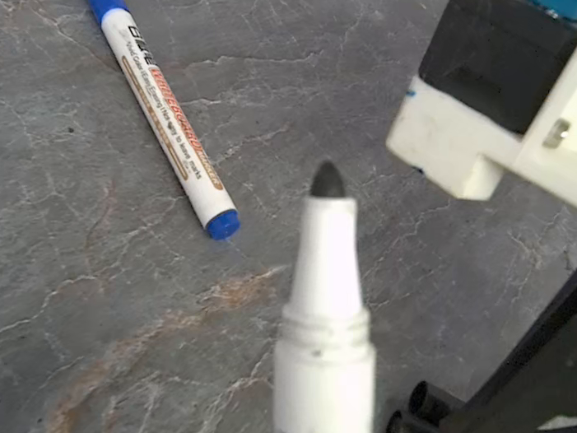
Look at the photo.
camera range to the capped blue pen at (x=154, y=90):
9 inches
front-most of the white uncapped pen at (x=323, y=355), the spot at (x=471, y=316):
the white uncapped pen at (x=323, y=355)
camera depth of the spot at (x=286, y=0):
12 inches
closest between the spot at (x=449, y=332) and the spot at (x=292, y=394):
the spot at (x=292, y=394)
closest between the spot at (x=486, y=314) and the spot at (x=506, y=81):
the spot at (x=506, y=81)
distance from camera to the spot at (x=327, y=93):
11 inches
